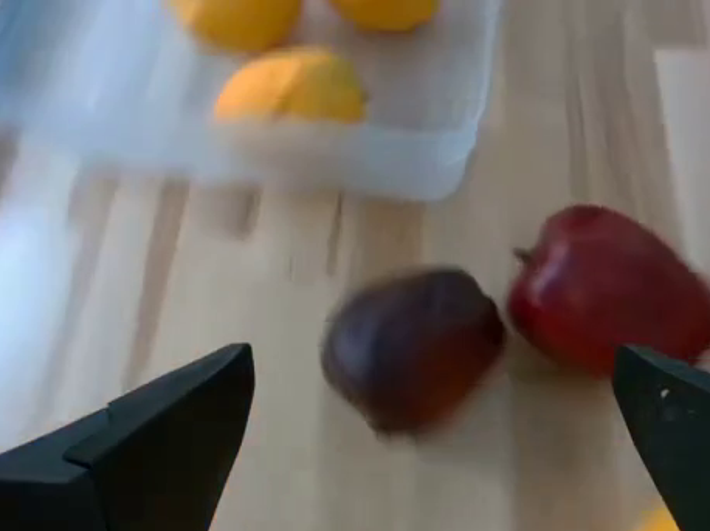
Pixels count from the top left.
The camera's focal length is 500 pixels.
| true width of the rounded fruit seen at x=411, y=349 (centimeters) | 7 |
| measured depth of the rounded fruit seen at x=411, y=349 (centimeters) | 19 |
